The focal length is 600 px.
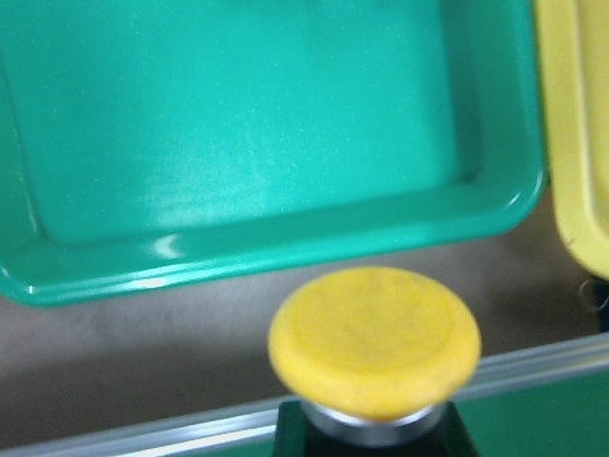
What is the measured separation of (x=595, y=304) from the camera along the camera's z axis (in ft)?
0.901

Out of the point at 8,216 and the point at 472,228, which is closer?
the point at 472,228

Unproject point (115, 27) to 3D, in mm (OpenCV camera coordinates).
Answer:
(-84, -90, 268)

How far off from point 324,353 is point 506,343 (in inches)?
7.17

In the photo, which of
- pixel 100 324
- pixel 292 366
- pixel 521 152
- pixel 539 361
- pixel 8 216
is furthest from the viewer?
pixel 100 324

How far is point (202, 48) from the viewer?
0.267 metres

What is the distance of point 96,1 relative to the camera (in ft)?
0.873

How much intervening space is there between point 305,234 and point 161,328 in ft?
0.294

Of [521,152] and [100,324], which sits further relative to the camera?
[100,324]

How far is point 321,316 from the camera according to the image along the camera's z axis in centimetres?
13.7

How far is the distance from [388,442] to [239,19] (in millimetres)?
201

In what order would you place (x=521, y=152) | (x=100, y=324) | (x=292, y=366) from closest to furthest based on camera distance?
(x=292, y=366) < (x=521, y=152) < (x=100, y=324)

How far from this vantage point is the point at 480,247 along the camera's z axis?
0.904 ft

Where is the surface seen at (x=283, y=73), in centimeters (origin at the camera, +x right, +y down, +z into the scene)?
(-0.9, -6.9, 26.7)

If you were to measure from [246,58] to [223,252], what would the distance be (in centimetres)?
8.7

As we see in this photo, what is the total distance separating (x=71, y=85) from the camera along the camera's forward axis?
0.898 feet

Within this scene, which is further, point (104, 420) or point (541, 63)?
point (104, 420)

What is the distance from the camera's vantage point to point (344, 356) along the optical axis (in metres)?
0.126

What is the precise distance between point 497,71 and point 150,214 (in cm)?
16.8

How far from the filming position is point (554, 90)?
9.17 inches

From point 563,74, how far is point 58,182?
227mm

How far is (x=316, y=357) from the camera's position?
12.7 centimetres

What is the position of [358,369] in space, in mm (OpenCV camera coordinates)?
(11, 29, 123)
